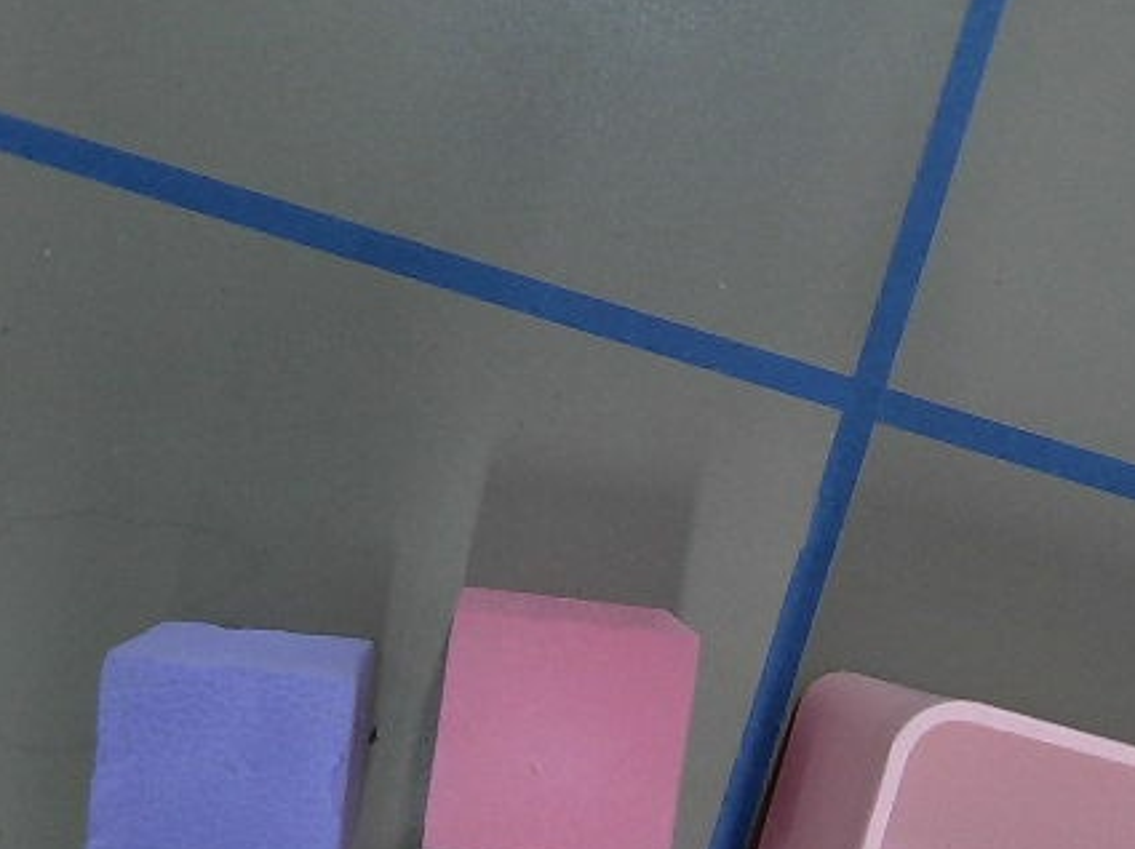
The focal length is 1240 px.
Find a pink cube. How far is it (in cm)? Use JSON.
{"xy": [570, 695], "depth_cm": 29.4}
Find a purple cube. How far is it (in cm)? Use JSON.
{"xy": [231, 730], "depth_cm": 28.9}
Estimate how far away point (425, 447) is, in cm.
34.8
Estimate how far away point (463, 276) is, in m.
0.35
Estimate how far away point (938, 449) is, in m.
0.36
